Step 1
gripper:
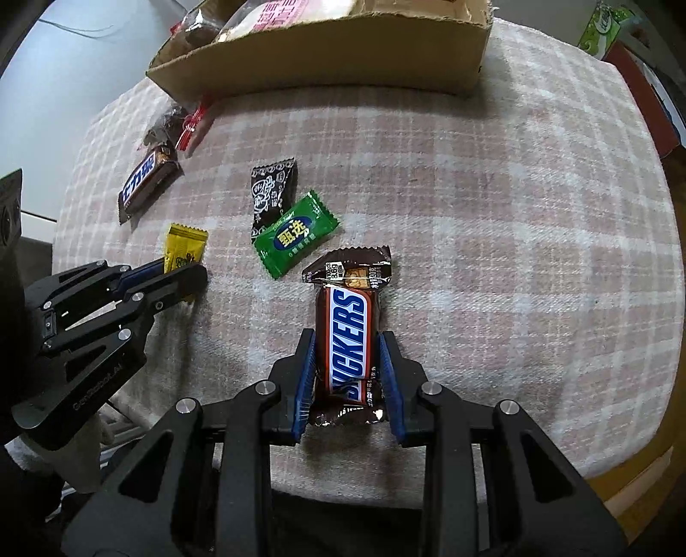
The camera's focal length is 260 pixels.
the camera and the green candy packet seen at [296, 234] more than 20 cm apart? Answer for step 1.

No.

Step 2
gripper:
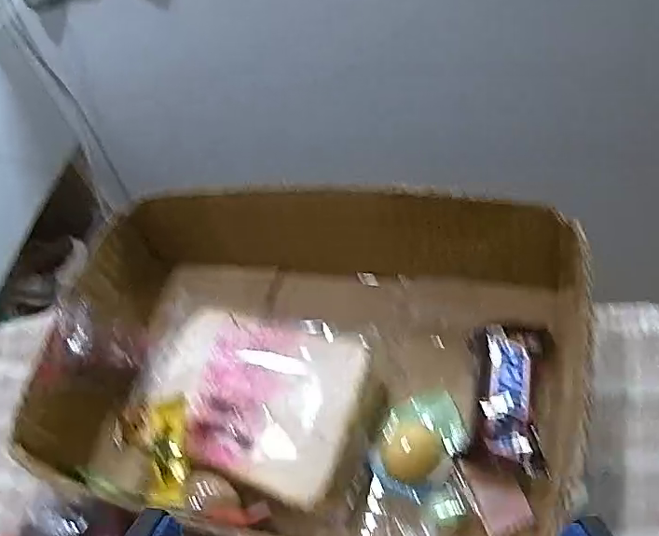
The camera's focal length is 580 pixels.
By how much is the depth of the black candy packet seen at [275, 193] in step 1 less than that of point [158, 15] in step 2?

49.0 cm.

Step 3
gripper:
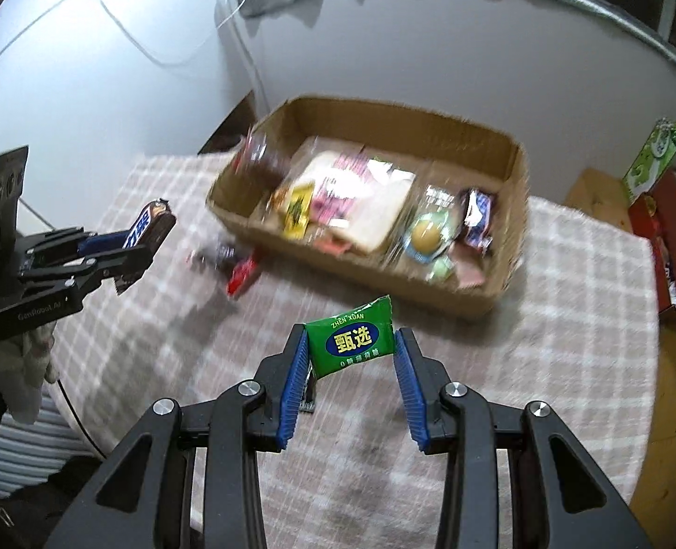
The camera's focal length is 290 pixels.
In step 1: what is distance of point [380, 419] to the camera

10.6 cm.

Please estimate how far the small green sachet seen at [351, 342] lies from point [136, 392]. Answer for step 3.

26.8 cm.

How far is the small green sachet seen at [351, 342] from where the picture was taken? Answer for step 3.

11.6 cm.

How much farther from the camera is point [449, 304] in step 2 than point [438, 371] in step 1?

17.6 cm.

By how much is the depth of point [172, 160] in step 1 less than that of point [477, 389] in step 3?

2.7 cm.

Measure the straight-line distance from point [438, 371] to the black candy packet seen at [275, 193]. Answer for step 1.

12.8 cm.

